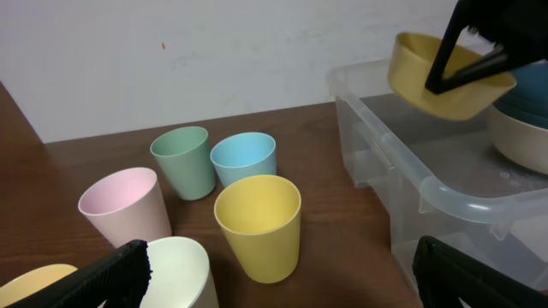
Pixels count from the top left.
In the pointing direction, the distance still to close between the jaws and the yellow cup at [258, 204] is 6.4 inches.
Centering the tool tip on the beige bowl at [520, 139] calls for a sideways translation of 10.6 inches right.
The vertical component of the yellow bowl at [43, 276]'s offset from the gripper axis, in the wrist image, is 4.1 inches down.
Compared with the fingertips, the container at [463, 197] sits off to the side by 4.0 inches right.
Relative to the jaws, the side-to-side position of the yellow bowl at [43, 276] is 7.0 inches left.
